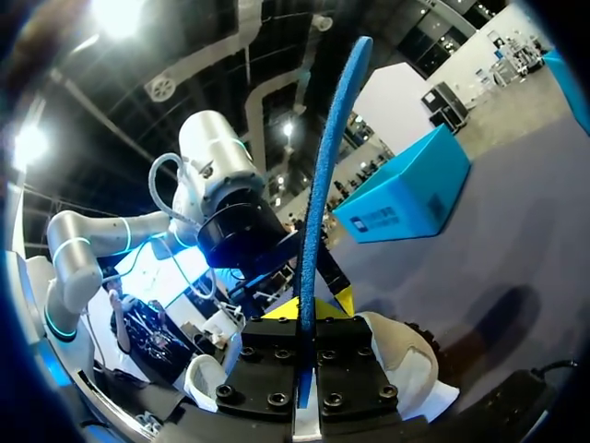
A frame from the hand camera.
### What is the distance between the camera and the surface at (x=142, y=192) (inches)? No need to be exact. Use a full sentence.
The surface at (x=142, y=192) is at a depth of 181 in.

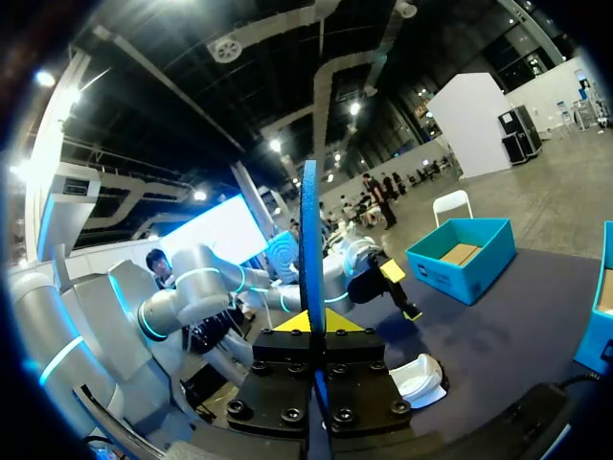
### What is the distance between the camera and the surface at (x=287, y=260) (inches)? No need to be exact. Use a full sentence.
The surface at (x=287, y=260) is at a depth of 132 in.

